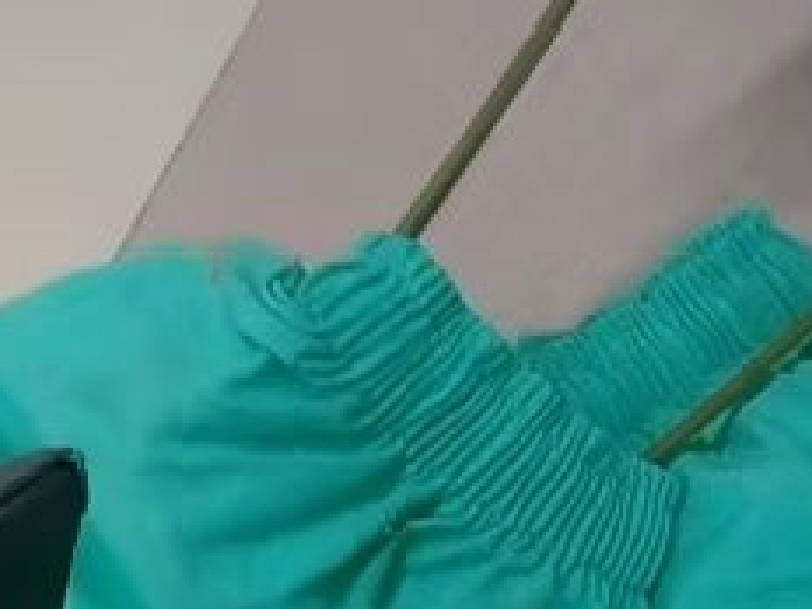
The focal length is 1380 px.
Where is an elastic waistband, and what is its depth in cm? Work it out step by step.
Position in the image: (495, 439)
Edges: (314, 266), (652, 576)
Apparent span = sqrt((652 - 314)^2 + (576 - 266)^2) = 459 px
Real span: about 8.8 cm
Depth = focal length * real span / apparent span = 1380 * 8.8 / 459 = 26.5 cm
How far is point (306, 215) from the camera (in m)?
0.401
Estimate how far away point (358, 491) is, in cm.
25.7
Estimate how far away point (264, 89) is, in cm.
46.4
